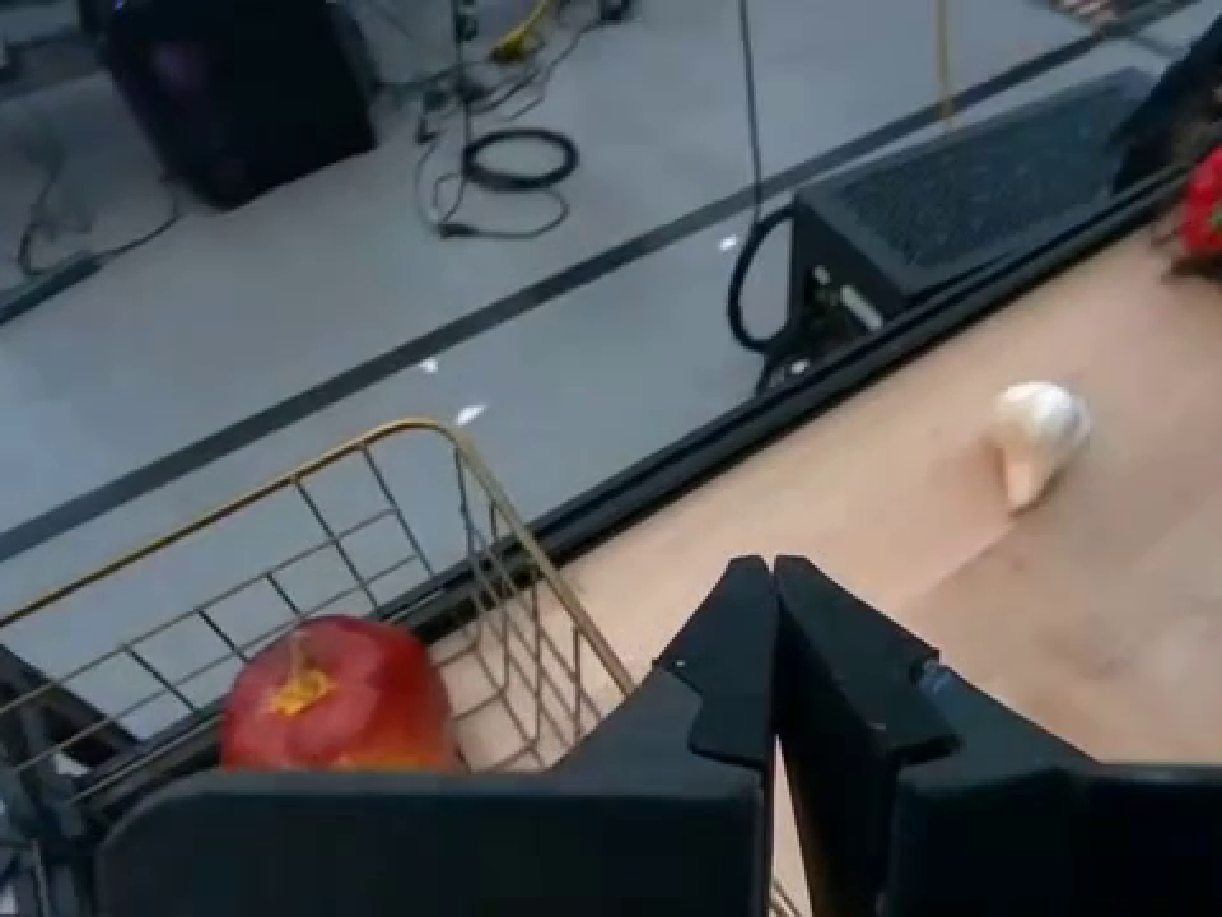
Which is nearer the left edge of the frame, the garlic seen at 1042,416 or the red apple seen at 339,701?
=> the red apple
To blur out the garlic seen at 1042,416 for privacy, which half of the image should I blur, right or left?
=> right
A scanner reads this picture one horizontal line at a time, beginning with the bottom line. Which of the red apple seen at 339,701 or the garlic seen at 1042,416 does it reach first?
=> the red apple
